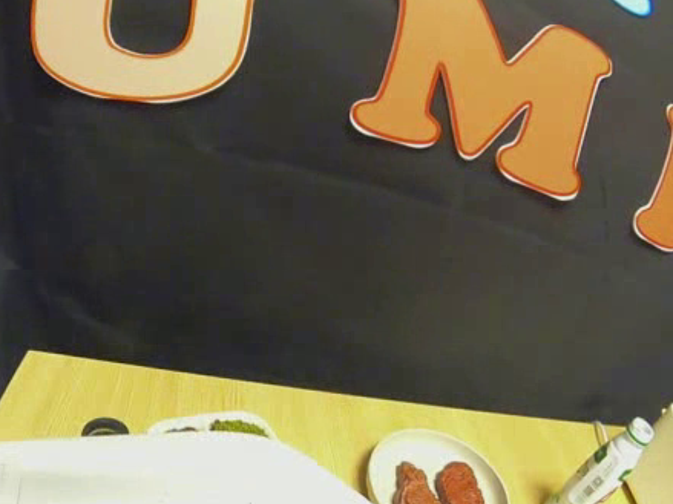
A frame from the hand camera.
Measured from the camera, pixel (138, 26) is 519 mm away.
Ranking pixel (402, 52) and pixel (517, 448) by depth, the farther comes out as pixel (517, 448).
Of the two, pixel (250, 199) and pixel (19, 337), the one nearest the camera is pixel (250, 199).
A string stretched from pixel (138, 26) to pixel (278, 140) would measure 235 mm.
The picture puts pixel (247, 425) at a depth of 547 mm.
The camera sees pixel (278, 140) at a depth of 598 mm.
